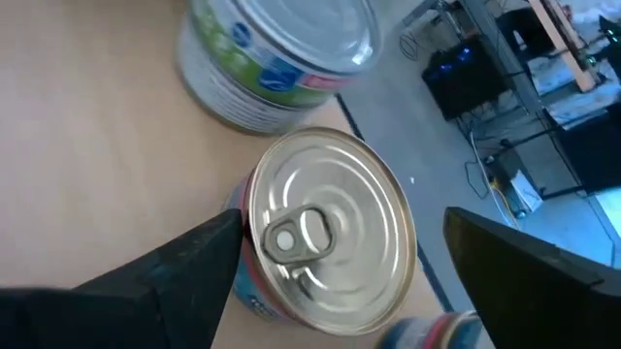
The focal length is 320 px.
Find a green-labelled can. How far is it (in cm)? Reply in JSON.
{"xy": [292, 47], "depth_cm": 12.1}
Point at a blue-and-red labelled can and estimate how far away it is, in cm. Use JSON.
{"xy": [324, 275], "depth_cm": 11.3}
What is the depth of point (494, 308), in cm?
8.1
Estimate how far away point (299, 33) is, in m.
0.125
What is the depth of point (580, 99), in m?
2.147
